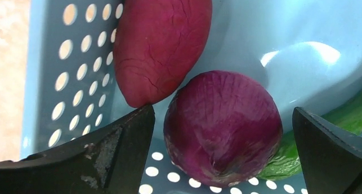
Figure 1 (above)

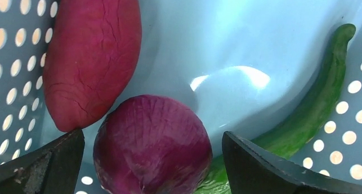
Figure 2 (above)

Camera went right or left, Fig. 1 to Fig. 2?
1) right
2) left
1) right
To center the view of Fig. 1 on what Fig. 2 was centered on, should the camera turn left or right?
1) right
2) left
1) right
